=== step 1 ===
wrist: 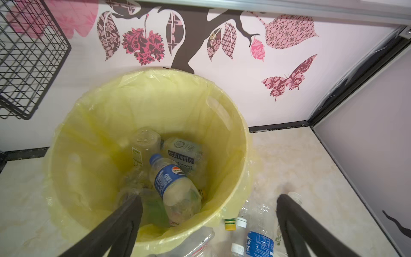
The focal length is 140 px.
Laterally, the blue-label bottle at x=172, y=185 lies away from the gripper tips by 56 millimeters left.
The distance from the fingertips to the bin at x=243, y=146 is 133 millimeters.
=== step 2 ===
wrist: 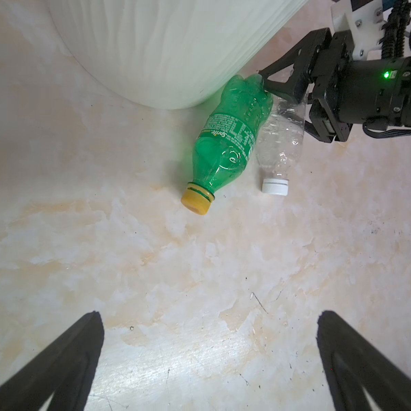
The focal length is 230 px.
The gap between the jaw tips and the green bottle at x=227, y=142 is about 169 millimeters.
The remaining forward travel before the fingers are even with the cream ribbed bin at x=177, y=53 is 141 millimeters.
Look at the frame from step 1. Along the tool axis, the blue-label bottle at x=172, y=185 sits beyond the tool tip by 108 millimeters.
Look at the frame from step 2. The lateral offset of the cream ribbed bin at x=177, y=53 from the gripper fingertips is 21 millimeters left.
